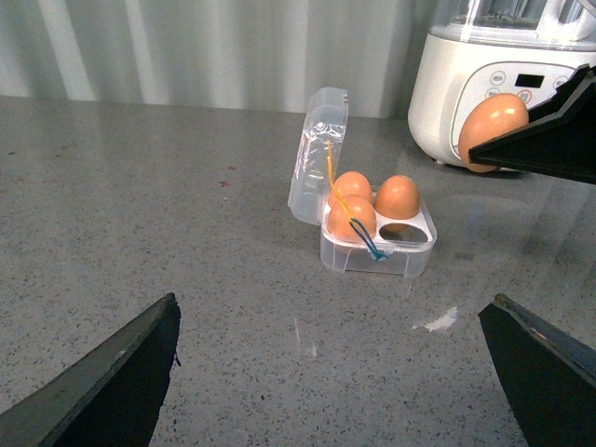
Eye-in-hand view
What depth does the camera see the egg seen at column 499, row 114 at? Report lengths in cm. Round it. Answer: 23 cm
How far the fingers are from the box seen at column 406, row 250? Report lengths in cm. Round it. Answer: 22 cm
Relative to the hand, does the egg seen at column 499, row 114 fall on the left or right? Answer: Right
